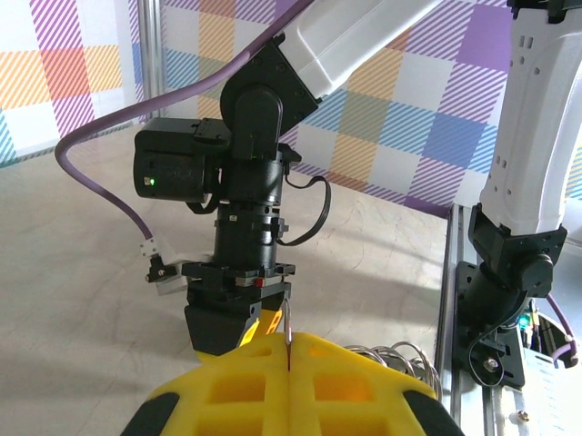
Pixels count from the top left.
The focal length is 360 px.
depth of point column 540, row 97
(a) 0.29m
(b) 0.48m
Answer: a
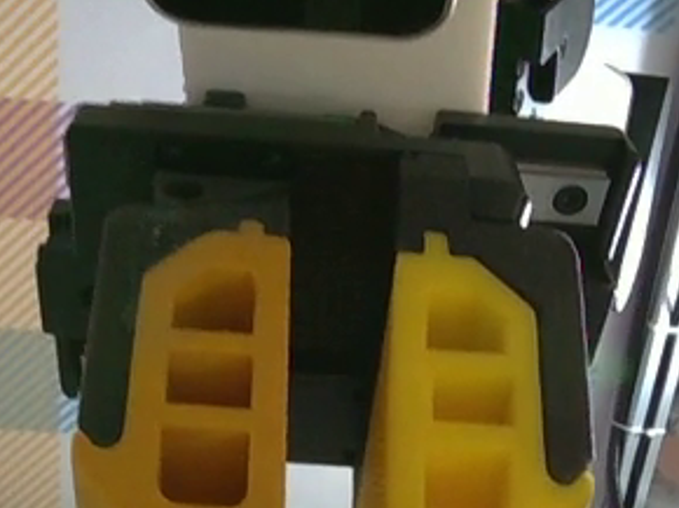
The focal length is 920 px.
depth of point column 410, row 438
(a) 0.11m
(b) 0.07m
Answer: a
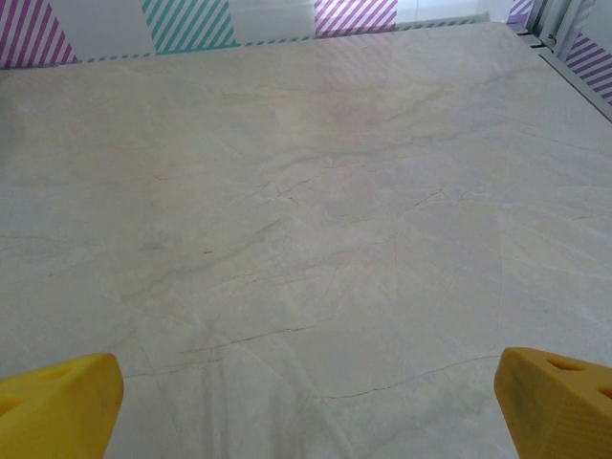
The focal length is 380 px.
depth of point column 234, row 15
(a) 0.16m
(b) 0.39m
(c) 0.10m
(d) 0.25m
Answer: b
